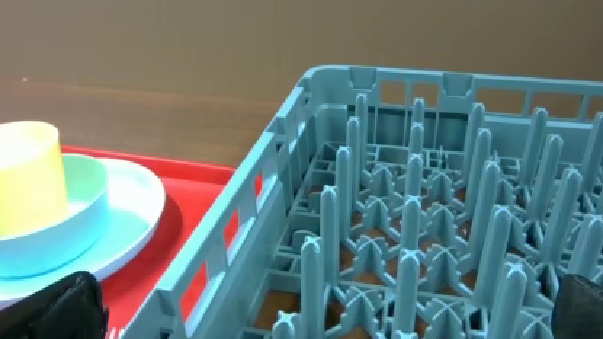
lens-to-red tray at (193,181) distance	47 cm
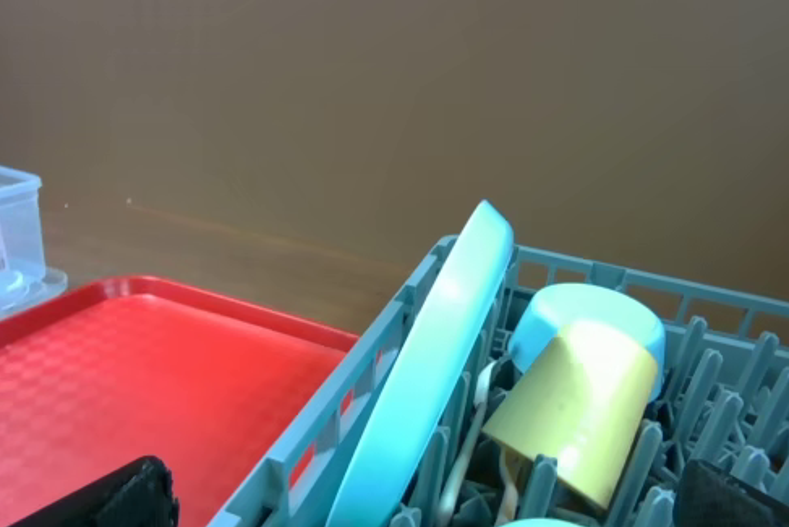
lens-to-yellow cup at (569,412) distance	26 cm
